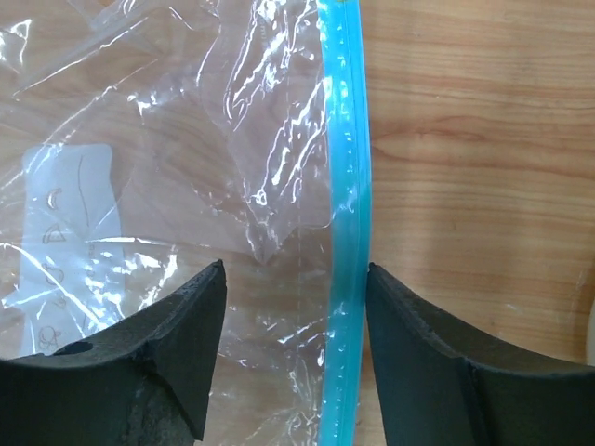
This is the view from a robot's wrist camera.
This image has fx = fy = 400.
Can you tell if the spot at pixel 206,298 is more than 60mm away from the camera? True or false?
true
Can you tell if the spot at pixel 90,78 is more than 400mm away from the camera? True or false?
false
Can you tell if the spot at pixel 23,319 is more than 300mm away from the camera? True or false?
false
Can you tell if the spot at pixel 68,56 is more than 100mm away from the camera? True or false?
true
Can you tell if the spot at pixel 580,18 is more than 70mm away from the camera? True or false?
true
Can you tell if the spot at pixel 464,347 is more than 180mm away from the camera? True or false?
false
